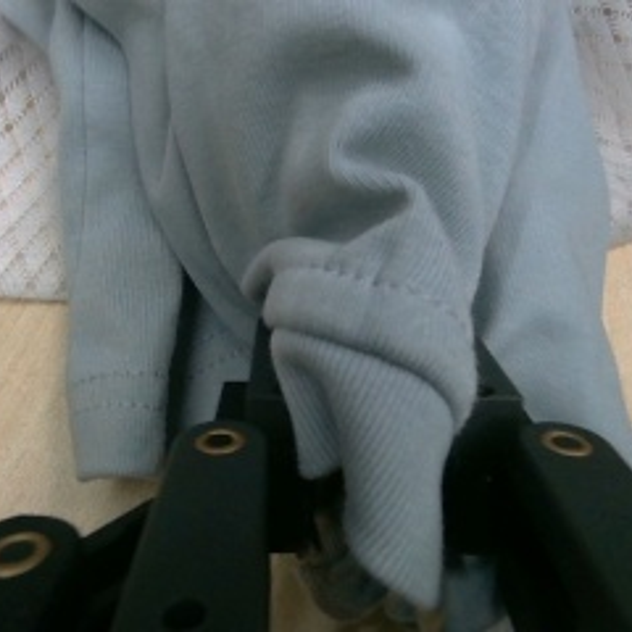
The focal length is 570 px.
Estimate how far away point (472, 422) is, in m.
0.075
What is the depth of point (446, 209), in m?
0.073
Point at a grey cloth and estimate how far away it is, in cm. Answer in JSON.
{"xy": [330, 156], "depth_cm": 7.2}
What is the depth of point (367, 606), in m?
0.080
